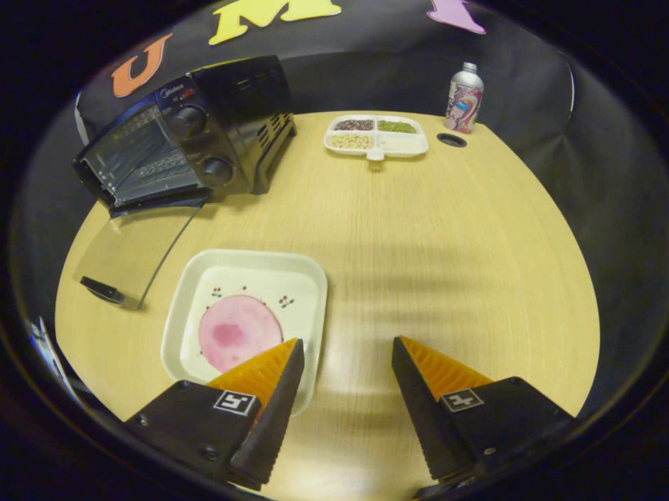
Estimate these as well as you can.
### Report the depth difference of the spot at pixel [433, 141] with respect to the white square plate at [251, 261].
The spot at pixel [433, 141] is farther from the camera than the white square plate at [251, 261] by 4.3 in.

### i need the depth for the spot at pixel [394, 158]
From the viewpoint of this photo, the spot at pixel [394, 158] is 11.0 in away.

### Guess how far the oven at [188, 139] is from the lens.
From the lens, the oven at [188, 139] is about 6.1 in away.

